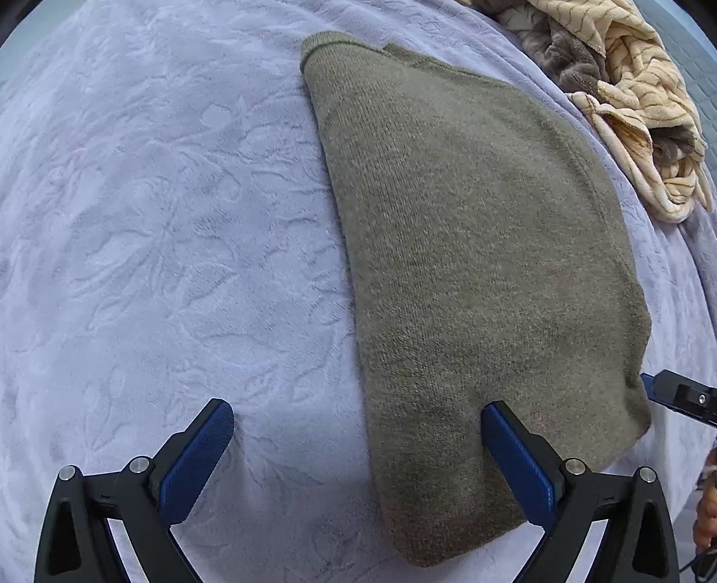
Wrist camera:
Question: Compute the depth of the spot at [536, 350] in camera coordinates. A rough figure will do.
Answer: 11 centimetres

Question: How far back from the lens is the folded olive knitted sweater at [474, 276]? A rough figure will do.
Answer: 11 centimetres

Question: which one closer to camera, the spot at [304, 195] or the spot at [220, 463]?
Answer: the spot at [220, 463]

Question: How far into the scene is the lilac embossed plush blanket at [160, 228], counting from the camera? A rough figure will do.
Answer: 13 centimetres

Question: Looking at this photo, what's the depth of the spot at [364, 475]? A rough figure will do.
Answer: 11 centimetres

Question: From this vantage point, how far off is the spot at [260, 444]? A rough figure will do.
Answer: 11 centimetres

